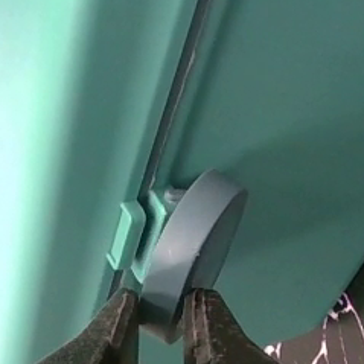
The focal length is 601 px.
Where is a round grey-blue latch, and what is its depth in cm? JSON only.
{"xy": [195, 243], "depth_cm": 14.1}
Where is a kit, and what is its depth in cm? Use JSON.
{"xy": [58, 60], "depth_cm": 12.5}
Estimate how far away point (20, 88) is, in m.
0.142
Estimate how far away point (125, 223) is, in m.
0.156
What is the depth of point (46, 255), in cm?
16.2
